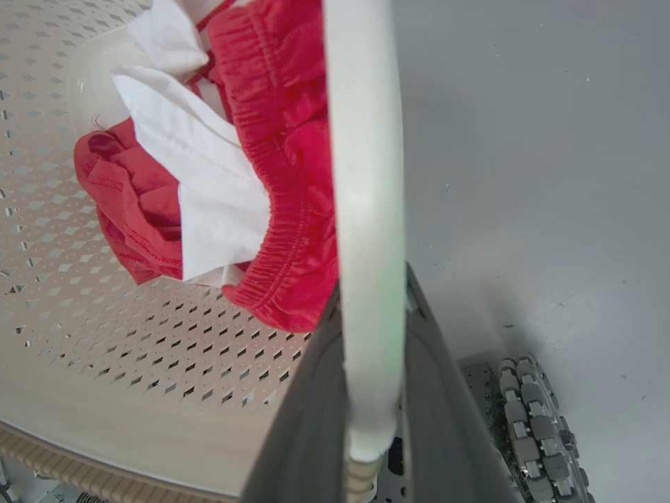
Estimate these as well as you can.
The distance between the camera and the point at column 243, row 95 comes out to 152 mm.
The scene depth at the point at column 110, row 142 is 256 mm.
The estimated depth of the point at column 185, row 249 from the camera is 195 mm.
The point at column 137, row 179 has a depth from the camera of 224 mm.
The z-distance from the camera to the point at column 220, row 209 is 187 mm.
